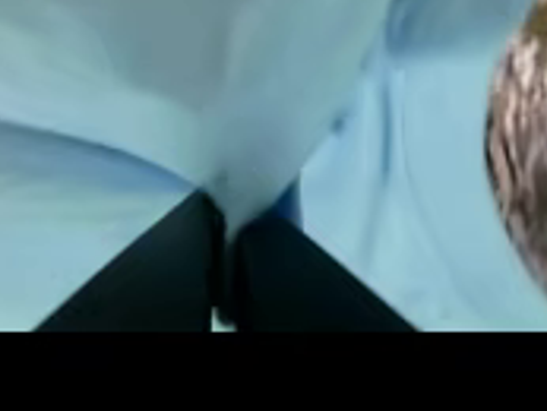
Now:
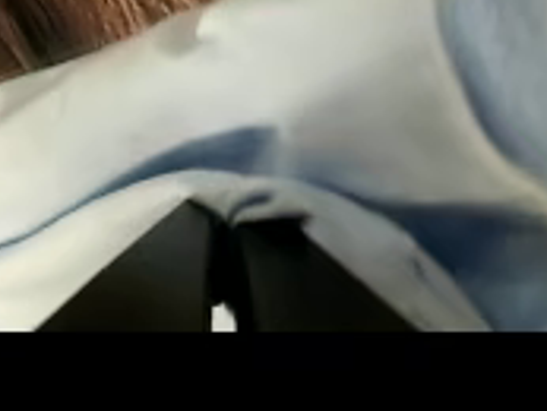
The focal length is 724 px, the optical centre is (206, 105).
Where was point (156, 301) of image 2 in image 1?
on the gripper
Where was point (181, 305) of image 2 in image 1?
on the gripper
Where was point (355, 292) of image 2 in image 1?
on the gripper
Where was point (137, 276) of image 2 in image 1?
on the gripper
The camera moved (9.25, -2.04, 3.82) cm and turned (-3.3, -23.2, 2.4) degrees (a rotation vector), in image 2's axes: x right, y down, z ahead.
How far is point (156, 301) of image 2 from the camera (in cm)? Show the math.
Match in image 1: it moves with the camera, so can't triangulate
Depth by eye ≈ 10.4 cm
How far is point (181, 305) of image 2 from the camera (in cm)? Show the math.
Match in image 1: it moves with the camera, so can't triangulate
Depth by eye ≈ 10.5 cm
